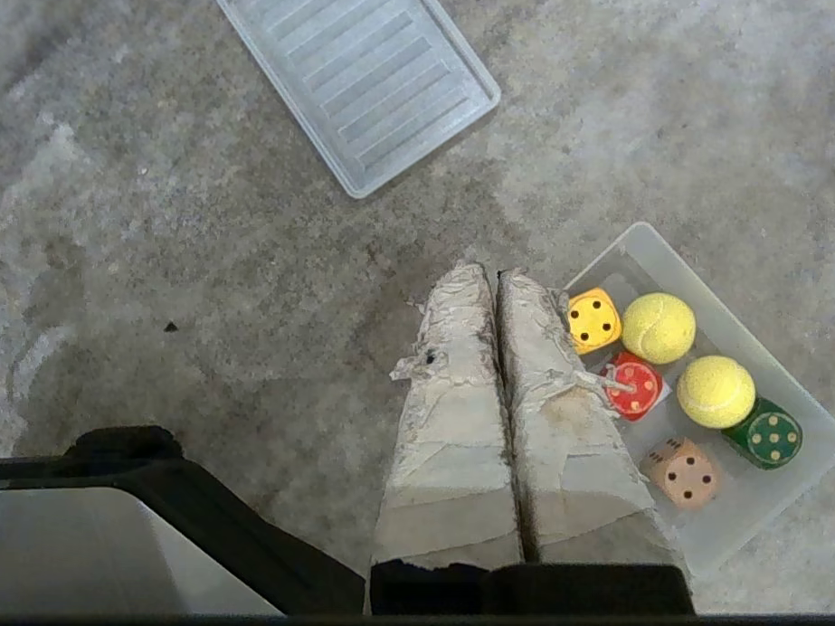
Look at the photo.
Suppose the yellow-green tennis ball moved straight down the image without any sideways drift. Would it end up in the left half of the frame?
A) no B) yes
A
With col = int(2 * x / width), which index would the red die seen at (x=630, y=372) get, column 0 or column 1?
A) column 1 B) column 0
A
